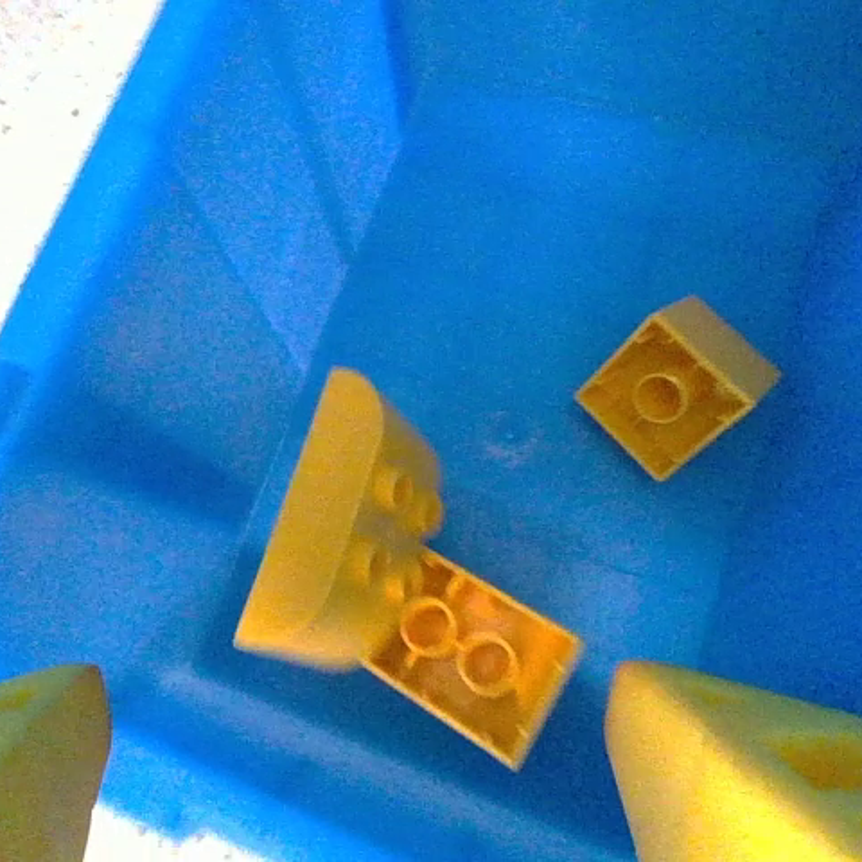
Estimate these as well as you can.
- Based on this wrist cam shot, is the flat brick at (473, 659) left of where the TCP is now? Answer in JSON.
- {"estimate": false}
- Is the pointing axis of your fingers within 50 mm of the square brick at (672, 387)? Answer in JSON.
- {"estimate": false}
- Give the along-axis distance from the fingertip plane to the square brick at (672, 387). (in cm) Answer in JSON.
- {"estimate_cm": 9.7}
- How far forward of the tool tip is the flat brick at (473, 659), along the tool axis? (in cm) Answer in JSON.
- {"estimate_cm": 5.5}
